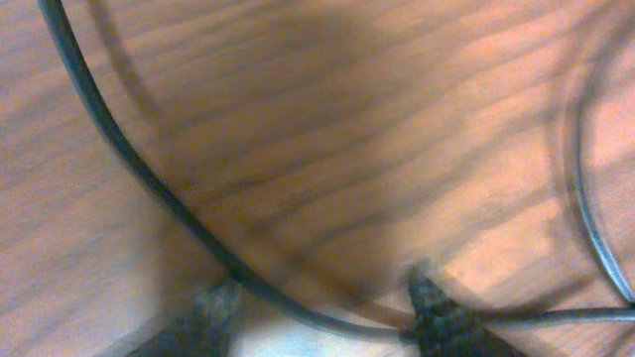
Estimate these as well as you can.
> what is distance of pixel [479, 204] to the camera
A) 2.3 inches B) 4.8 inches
B
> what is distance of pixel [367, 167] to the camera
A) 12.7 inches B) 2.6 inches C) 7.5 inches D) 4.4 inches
D
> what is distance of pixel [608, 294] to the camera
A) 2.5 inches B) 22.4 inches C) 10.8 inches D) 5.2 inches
D
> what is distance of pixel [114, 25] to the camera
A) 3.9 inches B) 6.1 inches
A
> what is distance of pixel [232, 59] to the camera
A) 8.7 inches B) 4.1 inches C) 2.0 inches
B
